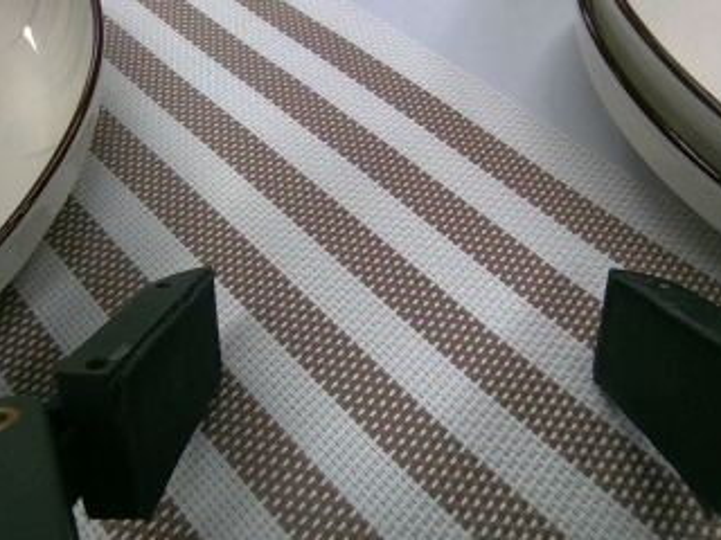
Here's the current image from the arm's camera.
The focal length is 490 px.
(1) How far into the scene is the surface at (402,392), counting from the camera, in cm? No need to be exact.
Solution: roughly 10 cm
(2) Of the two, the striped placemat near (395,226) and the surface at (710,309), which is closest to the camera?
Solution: the surface at (710,309)
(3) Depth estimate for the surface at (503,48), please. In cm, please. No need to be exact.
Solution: roughly 15 cm
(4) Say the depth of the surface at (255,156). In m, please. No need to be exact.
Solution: roughly 0.13 m
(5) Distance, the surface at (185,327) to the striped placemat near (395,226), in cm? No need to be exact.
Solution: roughly 6 cm
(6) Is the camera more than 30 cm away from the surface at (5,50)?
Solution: no
